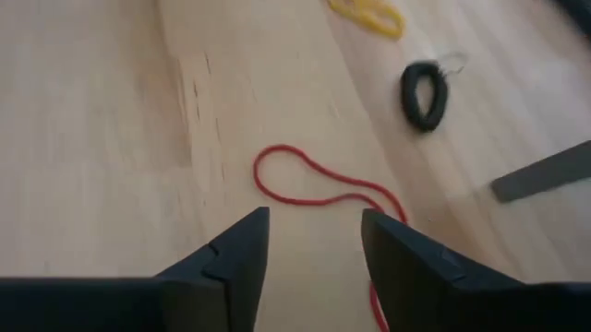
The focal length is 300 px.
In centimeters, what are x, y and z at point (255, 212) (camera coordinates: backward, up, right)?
(-9.9, -1.5, -1.3)

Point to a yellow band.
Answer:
[369, 14]

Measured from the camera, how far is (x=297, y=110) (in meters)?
0.18

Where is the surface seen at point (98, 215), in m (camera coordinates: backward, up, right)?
(-0.131, -0.021, -0.087)

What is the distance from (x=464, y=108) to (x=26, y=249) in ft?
0.86

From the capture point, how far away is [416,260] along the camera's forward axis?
73 mm

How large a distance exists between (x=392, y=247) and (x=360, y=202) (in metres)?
0.08

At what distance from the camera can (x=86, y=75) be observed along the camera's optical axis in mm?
159

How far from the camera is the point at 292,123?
175 mm

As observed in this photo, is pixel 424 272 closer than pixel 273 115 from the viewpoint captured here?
Yes

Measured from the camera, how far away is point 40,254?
12.0cm

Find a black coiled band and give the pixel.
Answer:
(426, 92)

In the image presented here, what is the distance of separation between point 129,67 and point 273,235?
0.12 m

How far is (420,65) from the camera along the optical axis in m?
0.21

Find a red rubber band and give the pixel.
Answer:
(307, 202)

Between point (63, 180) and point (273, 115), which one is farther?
point (273, 115)

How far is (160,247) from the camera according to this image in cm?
13.2

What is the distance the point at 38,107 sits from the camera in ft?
0.48

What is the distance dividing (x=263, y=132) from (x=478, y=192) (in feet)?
0.45

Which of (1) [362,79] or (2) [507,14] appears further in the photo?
(2) [507,14]
